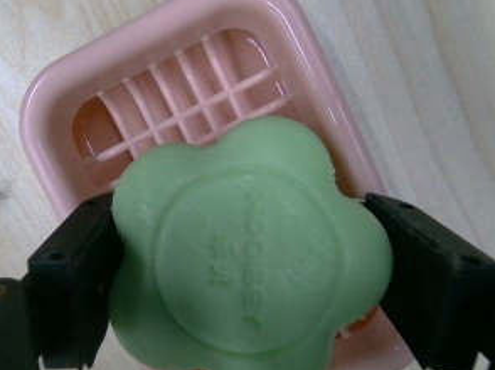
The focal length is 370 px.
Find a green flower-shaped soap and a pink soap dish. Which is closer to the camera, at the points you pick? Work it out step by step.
Green flower-shaped soap: at (246, 259), depth ≈ 6.8 cm
Pink soap dish: at (56, 113), depth ≈ 9.8 cm
Depths: 6.8 < 9.8
Answer: green flower-shaped soap
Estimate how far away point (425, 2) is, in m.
0.118
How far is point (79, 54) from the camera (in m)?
0.095
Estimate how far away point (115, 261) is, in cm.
8.0
